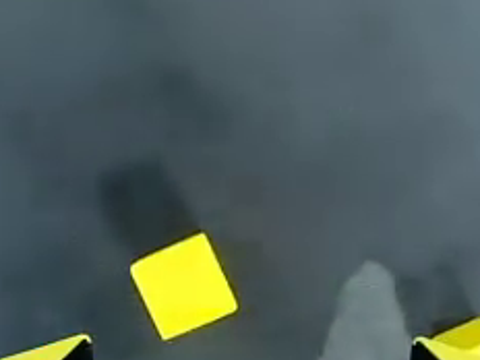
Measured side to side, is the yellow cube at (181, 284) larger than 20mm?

yep

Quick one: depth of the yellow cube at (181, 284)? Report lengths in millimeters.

153mm

